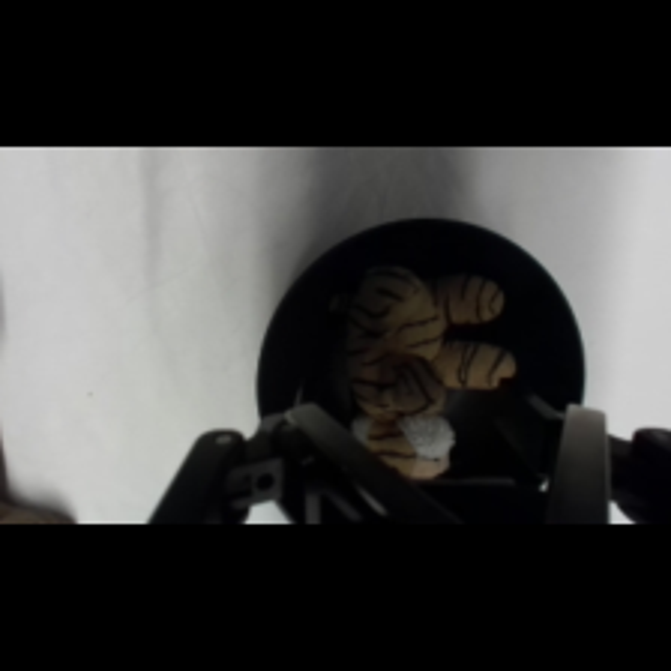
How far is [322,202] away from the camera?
23.4cm

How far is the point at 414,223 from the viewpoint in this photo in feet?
0.576

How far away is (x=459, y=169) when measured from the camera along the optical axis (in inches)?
9.23

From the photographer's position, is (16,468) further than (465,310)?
Yes

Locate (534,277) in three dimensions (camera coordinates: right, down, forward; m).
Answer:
(0.100, -0.032, 0.183)

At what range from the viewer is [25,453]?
0.247 m

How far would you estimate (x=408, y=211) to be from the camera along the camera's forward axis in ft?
0.778

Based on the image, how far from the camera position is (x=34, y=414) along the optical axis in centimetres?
24.4

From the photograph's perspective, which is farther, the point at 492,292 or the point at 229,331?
the point at 229,331

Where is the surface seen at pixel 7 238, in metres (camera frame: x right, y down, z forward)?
(-0.209, -0.065, 0.230)

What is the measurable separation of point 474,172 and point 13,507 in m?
0.379

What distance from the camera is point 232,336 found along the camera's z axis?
0.242 m

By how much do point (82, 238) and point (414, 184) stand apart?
21.6 centimetres

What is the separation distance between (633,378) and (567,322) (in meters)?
0.115

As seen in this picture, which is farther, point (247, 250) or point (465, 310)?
point (247, 250)

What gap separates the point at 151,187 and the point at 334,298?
0.137 m

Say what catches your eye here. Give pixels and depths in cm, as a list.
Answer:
- tiger (408, 360): 18.9 cm
- black bowl (301, 322): 21.2 cm

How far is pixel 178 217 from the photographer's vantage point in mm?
232
